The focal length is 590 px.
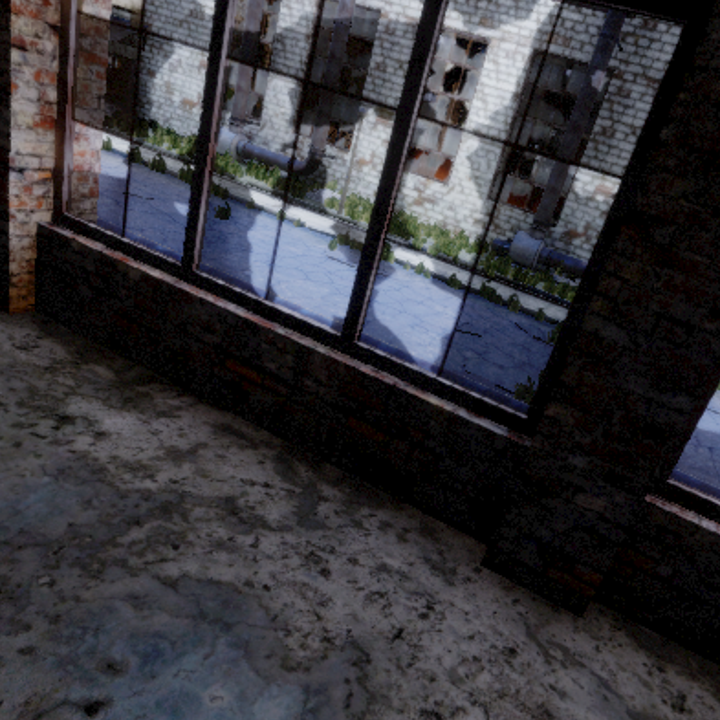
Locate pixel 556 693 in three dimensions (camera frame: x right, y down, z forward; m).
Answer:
(0.89, 1.50, 2.49)

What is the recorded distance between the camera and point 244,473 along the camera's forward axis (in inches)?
138

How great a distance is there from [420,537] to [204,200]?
2.56 m

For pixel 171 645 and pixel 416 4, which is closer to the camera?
pixel 171 645

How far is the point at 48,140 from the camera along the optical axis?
446cm

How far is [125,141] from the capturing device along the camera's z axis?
900 inches

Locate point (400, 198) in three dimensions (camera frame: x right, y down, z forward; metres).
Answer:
(1.74, -6.43, 23.88)

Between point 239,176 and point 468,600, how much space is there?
21.3 meters

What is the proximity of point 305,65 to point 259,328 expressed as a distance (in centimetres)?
2399

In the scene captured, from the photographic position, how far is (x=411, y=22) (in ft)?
72.9

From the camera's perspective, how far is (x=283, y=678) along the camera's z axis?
230 centimetres

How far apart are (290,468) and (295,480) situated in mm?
135

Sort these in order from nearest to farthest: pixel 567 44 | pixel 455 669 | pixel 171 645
pixel 171 645
pixel 455 669
pixel 567 44

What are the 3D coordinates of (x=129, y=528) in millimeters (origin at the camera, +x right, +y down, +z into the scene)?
(-1089, 814, 2890)

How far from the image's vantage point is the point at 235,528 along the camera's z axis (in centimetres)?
305

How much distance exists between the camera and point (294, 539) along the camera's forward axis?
3.07 metres

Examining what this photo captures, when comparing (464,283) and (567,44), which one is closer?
(464,283)

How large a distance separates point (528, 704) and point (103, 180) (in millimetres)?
16273

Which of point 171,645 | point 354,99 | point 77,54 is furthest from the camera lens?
point 354,99

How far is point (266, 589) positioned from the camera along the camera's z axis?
8.91 feet

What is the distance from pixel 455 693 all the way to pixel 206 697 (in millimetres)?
1009

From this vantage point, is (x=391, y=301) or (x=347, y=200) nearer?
(x=391, y=301)

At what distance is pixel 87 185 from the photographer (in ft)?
15.9
